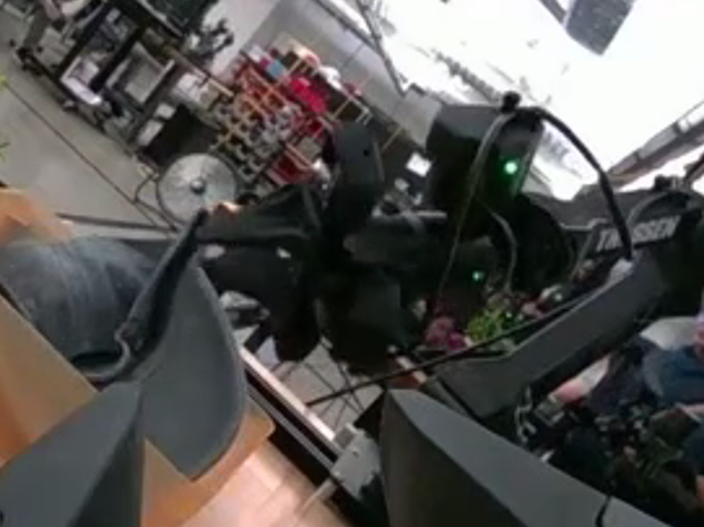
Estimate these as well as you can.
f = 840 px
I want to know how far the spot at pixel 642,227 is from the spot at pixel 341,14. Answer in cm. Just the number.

452.8

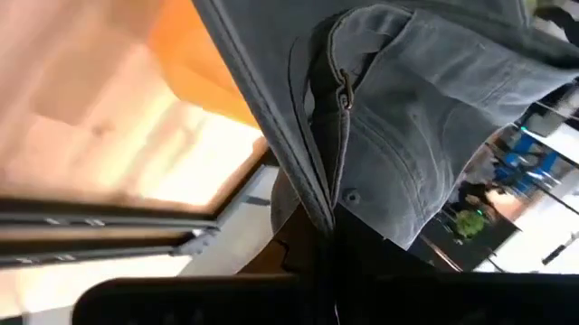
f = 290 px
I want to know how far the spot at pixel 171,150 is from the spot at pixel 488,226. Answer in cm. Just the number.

365.3

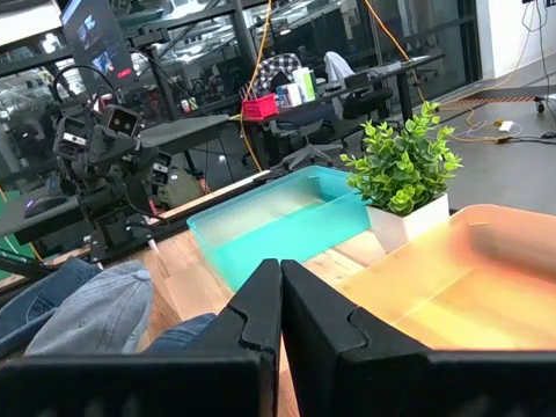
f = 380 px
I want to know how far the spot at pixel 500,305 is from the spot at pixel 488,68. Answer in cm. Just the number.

559.8

